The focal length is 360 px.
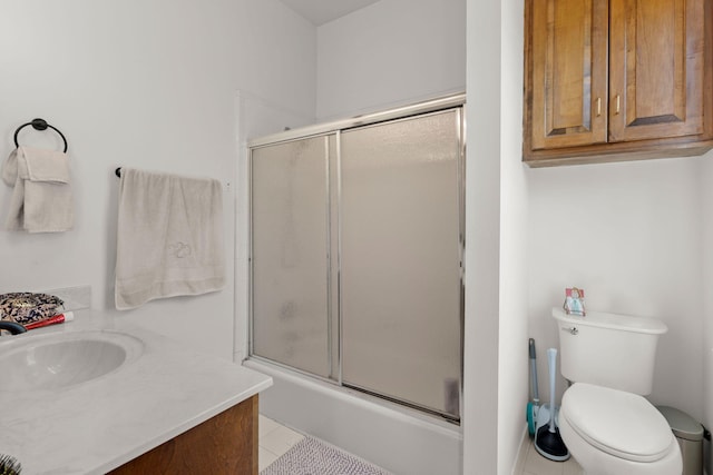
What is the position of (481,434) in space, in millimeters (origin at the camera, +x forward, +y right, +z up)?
(1289, 450, -709)

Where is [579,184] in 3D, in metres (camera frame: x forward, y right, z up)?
(1.90, 1.18, 0.28)

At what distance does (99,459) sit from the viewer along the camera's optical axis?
51 cm

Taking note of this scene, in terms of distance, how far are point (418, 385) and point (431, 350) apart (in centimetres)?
18

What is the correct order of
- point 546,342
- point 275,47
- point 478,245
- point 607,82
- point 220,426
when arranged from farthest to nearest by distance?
point 275,47, point 546,342, point 607,82, point 478,245, point 220,426

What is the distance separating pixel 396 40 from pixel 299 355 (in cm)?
212

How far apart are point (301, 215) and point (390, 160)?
63 cm

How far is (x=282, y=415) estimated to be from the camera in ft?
6.65

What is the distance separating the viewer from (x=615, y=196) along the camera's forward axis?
182 centimetres

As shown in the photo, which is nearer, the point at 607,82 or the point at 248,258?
the point at 607,82

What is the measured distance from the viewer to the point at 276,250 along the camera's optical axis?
214 centimetres

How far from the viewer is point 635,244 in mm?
1778

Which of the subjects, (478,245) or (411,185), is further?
(411,185)

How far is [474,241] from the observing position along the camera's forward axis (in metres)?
1.30

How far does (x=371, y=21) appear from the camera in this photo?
98.7 inches

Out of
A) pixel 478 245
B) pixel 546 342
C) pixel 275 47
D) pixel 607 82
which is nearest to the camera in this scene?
pixel 478 245

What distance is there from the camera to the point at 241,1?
7.17 ft

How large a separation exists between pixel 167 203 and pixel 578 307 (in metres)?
2.11

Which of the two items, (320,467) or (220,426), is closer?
(220,426)

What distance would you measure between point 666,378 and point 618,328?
41 centimetres

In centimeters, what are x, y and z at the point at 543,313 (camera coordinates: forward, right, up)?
(201, 105, -42)

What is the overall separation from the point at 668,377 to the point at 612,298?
0.43 metres

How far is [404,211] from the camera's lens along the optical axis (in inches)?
64.8
